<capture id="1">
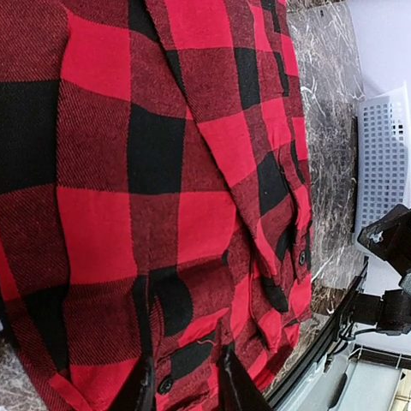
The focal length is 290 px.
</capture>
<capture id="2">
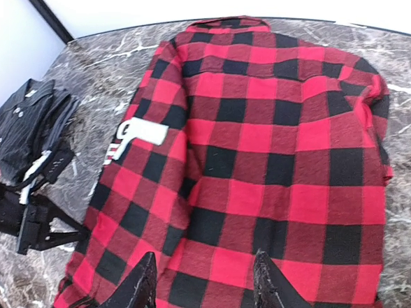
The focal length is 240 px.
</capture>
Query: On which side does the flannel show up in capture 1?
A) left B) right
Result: A) left
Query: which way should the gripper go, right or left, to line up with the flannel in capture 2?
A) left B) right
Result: B) right
